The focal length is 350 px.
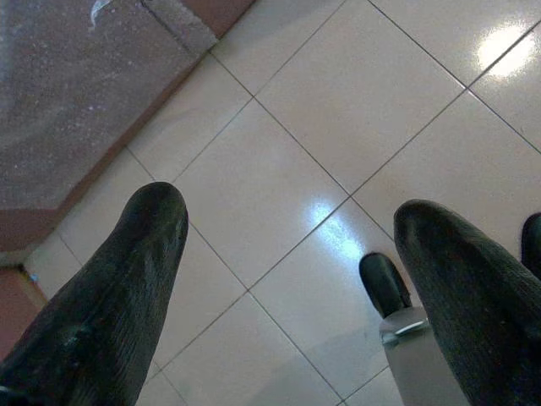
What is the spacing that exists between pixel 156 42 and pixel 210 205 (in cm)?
33.3

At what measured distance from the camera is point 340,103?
2.228ft

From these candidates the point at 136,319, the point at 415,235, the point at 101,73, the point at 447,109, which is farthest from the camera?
the point at 447,109

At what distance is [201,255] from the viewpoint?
29.99 inches

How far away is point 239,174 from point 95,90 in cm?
30.9

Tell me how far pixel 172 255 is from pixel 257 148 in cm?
64.9

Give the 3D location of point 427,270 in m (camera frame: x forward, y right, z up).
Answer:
(0.086, 0.039, -0.017)

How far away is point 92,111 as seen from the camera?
0.599m

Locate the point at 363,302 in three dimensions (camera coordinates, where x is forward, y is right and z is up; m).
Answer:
(0.670, 0.176, -0.197)

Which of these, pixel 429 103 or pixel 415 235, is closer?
pixel 415 235

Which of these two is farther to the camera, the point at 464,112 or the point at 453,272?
the point at 464,112

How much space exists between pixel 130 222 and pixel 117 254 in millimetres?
14

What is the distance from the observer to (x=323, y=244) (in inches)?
27.15

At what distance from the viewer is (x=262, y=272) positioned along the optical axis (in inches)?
28.54

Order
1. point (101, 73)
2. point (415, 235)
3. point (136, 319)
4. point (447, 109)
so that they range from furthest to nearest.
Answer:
point (447, 109), point (101, 73), point (415, 235), point (136, 319)

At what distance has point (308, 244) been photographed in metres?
0.699

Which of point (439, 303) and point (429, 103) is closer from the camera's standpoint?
point (439, 303)

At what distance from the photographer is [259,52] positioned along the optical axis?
720 millimetres

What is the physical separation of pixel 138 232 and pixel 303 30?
2.365ft

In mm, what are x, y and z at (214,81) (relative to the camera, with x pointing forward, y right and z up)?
(744, -130, 262)

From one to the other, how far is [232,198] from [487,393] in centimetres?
68.9

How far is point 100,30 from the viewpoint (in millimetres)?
488

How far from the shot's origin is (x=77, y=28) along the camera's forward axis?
460 millimetres
